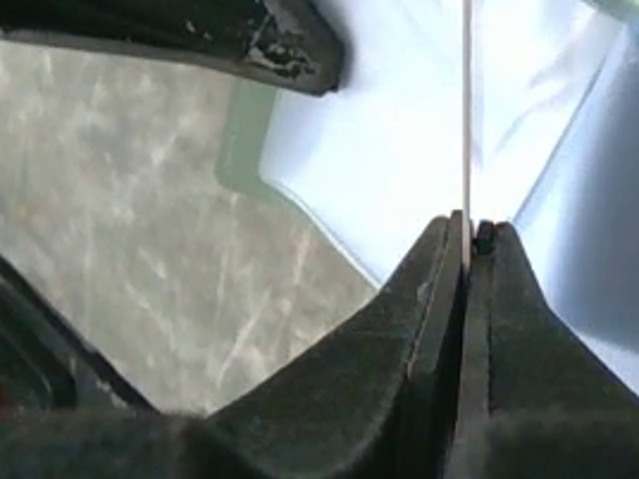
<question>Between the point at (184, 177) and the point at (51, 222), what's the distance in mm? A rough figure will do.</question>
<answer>128</answer>
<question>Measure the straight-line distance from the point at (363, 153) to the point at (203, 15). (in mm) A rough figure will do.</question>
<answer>45</answer>
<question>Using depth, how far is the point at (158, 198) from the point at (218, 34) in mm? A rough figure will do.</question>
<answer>145</answer>
